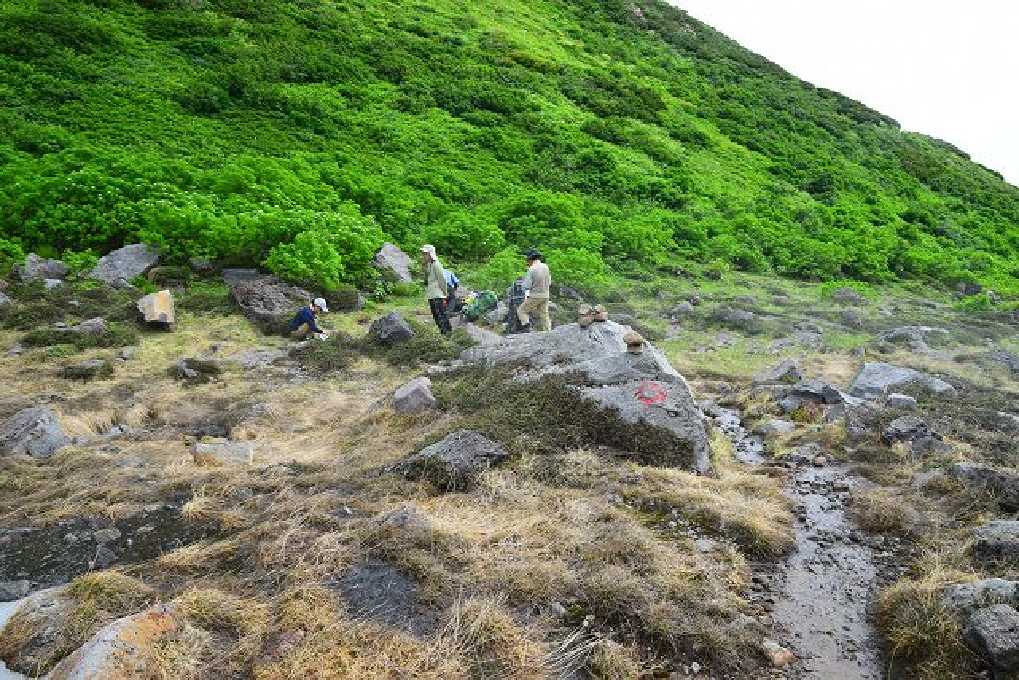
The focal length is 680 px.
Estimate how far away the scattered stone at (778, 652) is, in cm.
405.5
